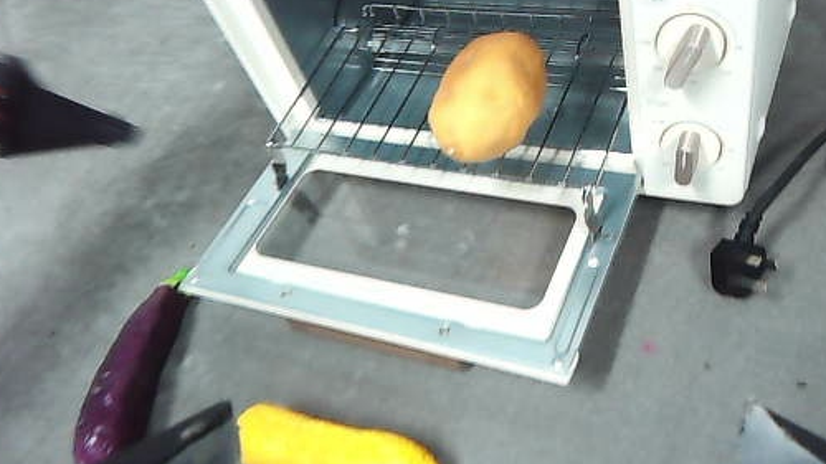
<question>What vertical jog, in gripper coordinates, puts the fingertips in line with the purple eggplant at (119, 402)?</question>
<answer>Down 17.7 centimetres</answer>
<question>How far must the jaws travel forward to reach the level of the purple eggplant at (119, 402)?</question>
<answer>Approx. 30.5 centimetres</answer>
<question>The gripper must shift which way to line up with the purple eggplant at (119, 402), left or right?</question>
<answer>Left</answer>
